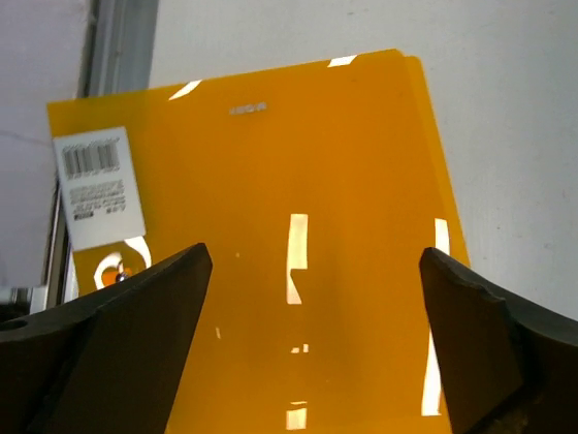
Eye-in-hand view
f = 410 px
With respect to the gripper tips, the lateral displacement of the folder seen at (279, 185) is 28 mm left.
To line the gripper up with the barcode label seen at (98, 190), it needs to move 137 mm left.
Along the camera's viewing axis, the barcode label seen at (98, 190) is 247 mm out.
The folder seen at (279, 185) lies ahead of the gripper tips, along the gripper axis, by 98 mm.
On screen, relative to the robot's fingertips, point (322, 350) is lower.
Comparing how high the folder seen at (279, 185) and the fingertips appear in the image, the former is higher.
